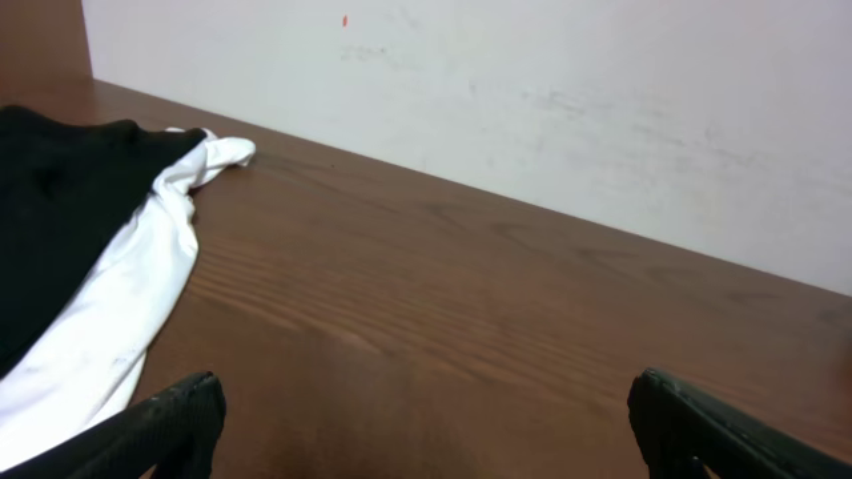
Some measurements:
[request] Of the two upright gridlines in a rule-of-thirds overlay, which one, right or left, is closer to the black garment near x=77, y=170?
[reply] left
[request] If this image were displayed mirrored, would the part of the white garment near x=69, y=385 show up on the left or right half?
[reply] right
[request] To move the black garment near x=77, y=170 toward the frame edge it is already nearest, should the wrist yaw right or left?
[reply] right
